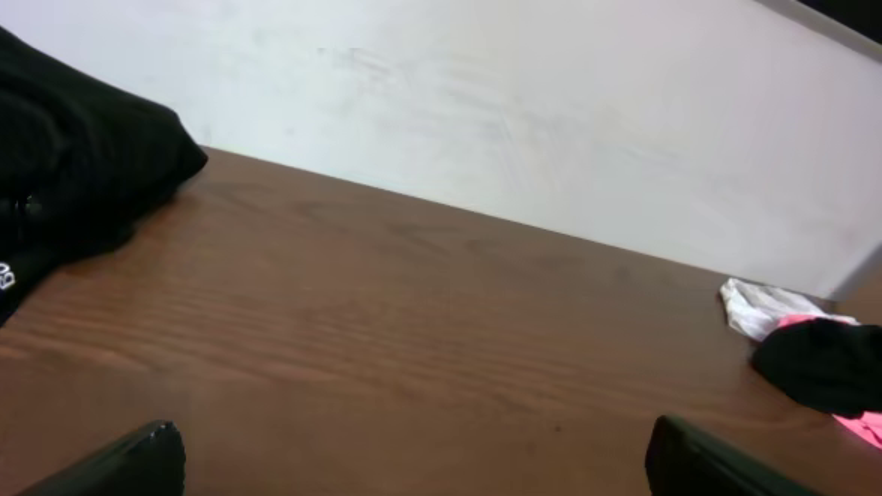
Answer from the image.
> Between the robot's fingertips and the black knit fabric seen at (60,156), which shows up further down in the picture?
The robot's fingertips.
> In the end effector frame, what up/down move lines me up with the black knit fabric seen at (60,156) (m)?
Up by 0.010 m.
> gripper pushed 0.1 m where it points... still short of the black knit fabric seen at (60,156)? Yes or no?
Yes.
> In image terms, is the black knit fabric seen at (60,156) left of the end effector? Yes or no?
Yes.
